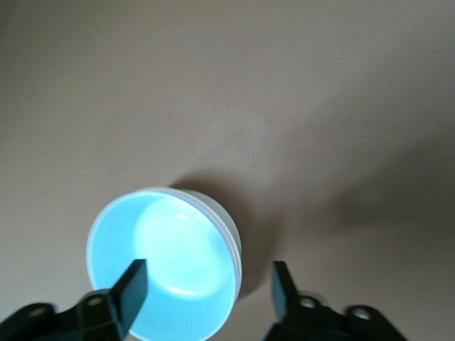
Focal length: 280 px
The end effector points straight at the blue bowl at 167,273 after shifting 4.3 cm to the left and 3.9 cm down.
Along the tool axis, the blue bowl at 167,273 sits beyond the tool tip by 7.5 cm.
